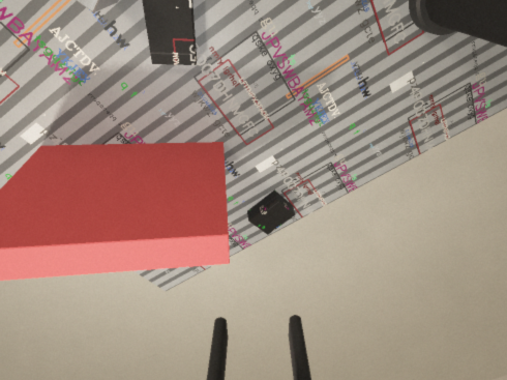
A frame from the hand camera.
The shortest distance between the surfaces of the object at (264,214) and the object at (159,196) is 89 mm.
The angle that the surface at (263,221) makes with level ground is 0 degrees.
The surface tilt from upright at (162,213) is 0 degrees.
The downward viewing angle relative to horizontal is 53 degrees.
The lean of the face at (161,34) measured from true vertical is 90 degrees.
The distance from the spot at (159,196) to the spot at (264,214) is 202 mm.
